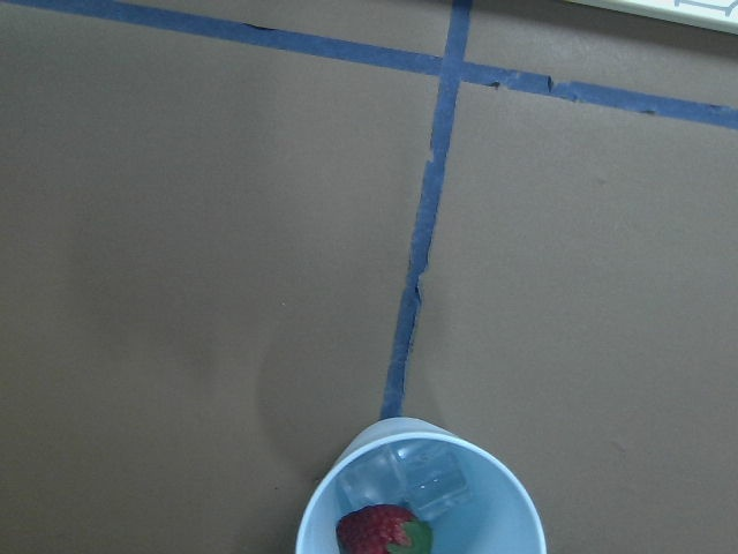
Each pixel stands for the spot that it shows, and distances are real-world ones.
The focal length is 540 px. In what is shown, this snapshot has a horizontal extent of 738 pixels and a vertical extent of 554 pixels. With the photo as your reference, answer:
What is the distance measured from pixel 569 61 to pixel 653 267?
0.350ft

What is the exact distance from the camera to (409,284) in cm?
25.2

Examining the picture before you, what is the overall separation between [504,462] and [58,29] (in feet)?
0.973

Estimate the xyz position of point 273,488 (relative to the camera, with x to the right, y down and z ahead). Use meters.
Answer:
(-0.044, 0.095, 0.245)

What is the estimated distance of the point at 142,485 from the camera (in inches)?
9.65

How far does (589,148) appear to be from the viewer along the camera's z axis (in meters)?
0.257

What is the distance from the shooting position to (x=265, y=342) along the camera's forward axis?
9.84 inches

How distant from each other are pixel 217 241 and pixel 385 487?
0.444 feet

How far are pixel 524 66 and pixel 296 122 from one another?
0.371ft

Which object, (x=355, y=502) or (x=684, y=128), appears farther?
(x=684, y=128)

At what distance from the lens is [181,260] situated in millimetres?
252

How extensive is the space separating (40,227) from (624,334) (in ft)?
0.915

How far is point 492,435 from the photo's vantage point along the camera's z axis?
9.75 inches

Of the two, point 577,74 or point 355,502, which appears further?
point 577,74

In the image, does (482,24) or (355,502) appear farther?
(482,24)

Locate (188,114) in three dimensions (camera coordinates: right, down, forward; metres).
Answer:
(-0.087, -0.079, 0.257)

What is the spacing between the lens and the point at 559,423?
0.248 m

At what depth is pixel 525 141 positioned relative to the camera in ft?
0.843

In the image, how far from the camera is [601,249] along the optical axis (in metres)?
0.254

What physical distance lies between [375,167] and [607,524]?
0.646ft

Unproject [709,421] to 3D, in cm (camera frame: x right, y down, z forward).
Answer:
(15.8, 6.6, 24.9)
